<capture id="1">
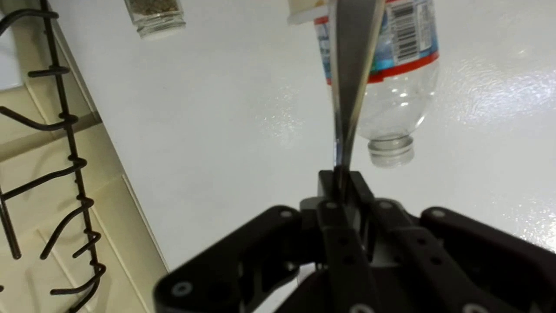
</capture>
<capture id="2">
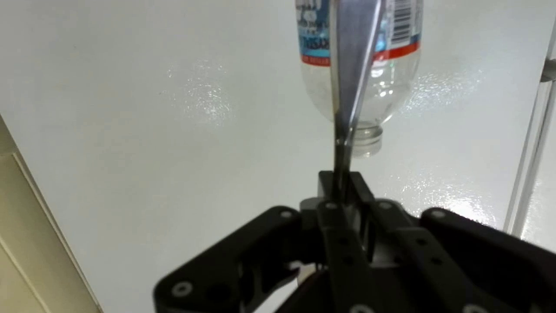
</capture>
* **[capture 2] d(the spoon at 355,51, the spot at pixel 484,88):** 29.8 centimetres
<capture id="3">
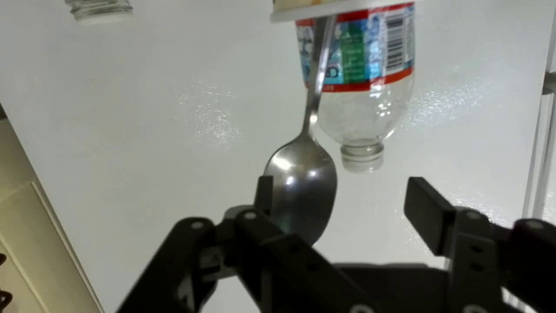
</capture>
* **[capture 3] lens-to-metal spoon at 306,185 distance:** 16.3 centimetres
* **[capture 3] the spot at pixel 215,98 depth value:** 37.7 centimetres
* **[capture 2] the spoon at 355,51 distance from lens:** 12.8 centimetres
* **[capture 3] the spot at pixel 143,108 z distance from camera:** 38.8 centimetres
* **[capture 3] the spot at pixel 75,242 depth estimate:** 48.9 centimetres
